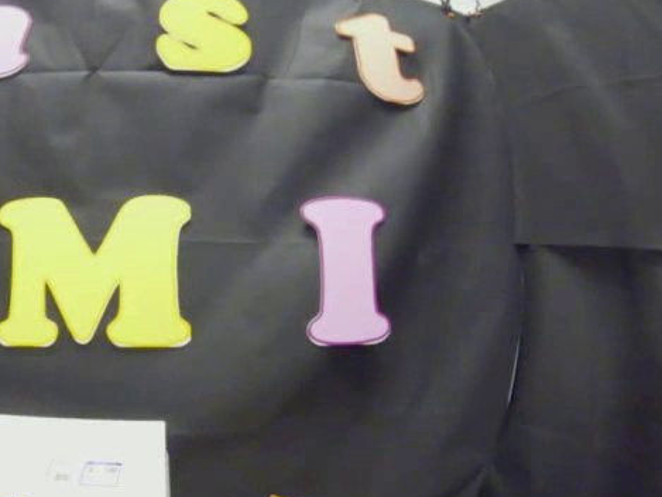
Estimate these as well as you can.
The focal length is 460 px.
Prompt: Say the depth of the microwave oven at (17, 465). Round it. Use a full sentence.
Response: The depth of the microwave oven at (17, 465) is 14 inches.

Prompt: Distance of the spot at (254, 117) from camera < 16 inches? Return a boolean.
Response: False

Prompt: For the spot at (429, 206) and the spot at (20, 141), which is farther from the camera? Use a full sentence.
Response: As for the spot at (429, 206) and the spot at (20, 141), the farther away is the spot at (429, 206).

